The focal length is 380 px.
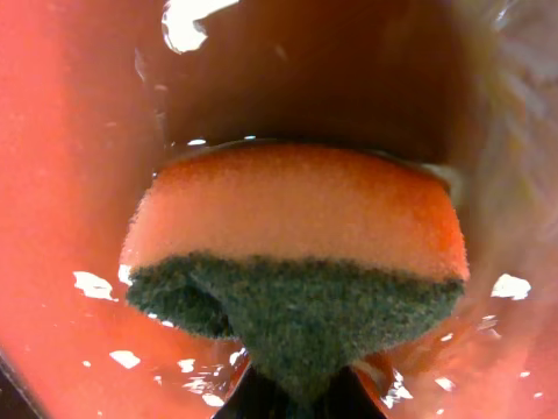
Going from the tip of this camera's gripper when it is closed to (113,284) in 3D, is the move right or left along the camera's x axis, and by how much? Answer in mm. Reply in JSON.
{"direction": "left", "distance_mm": 42}

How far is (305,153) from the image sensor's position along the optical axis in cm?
6.3

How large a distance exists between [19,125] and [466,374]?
0.381ft

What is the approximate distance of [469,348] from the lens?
0.304 ft

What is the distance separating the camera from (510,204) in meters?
0.069

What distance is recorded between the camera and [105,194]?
7.4 cm

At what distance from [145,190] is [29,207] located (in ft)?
0.079

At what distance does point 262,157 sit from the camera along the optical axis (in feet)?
0.206

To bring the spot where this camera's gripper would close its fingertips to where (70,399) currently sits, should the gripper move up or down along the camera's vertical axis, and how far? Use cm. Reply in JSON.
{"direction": "down", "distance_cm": 2.1}

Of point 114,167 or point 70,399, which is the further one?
point 70,399

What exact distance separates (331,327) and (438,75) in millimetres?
44

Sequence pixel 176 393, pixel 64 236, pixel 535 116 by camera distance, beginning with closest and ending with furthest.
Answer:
pixel 535 116 → pixel 64 236 → pixel 176 393

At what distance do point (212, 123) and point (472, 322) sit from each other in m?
0.075

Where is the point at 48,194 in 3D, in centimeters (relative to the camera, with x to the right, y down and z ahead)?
(-4.4, -0.3, 7.4)

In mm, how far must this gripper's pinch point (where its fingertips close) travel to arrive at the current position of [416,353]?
31

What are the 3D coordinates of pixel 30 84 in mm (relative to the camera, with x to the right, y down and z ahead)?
(-40, -20, 63)

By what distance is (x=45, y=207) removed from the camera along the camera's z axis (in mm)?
76

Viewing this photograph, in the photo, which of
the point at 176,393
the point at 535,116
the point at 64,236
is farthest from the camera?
the point at 176,393

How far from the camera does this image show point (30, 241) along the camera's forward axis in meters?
0.081

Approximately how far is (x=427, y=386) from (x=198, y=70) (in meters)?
0.098

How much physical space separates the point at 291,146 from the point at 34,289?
0.069 metres

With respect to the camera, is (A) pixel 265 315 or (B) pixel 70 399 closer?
(A) pixel 265 315

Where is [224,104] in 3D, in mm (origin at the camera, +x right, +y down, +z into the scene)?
(-9, -17, 62)

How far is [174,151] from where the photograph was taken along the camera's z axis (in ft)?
0.221

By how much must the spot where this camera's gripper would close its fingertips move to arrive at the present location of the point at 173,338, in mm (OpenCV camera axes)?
(-31, -2, 1)

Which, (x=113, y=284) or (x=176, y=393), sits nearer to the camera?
(x=113, y=284)

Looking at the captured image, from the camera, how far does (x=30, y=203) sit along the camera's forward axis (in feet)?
0.248
